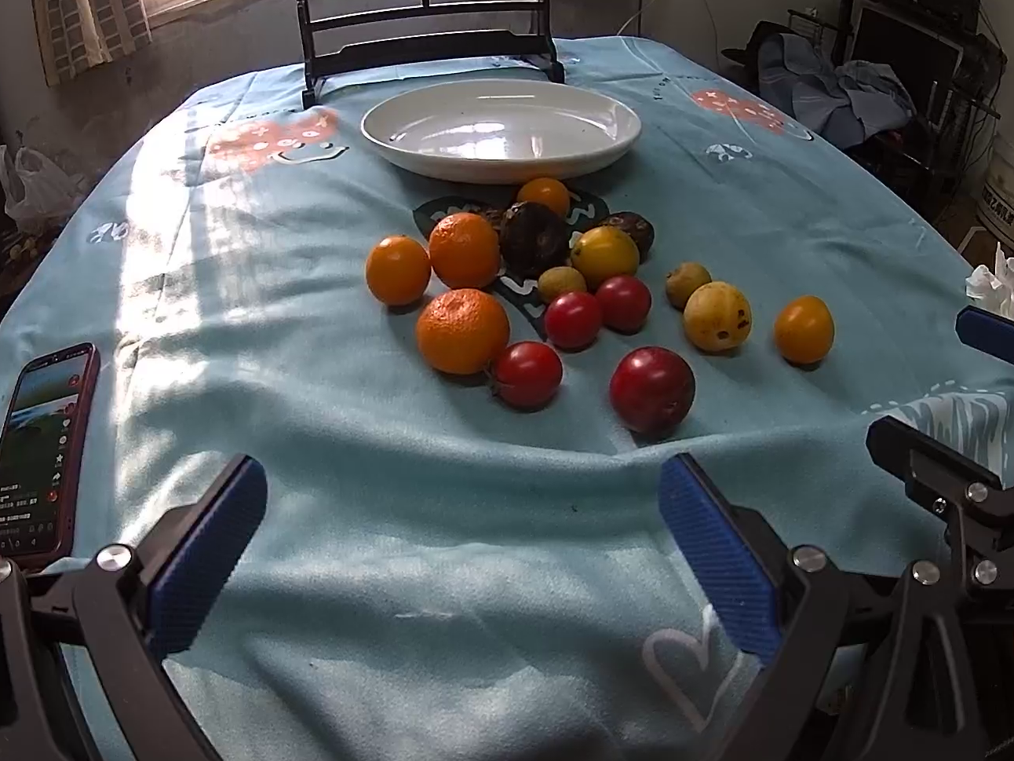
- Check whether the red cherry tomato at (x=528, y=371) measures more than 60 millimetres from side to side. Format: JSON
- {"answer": false}
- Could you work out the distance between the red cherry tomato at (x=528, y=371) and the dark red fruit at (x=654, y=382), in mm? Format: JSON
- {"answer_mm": 57}
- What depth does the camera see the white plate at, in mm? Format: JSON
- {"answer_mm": 455}
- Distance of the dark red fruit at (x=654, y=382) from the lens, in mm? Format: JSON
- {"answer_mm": 194}
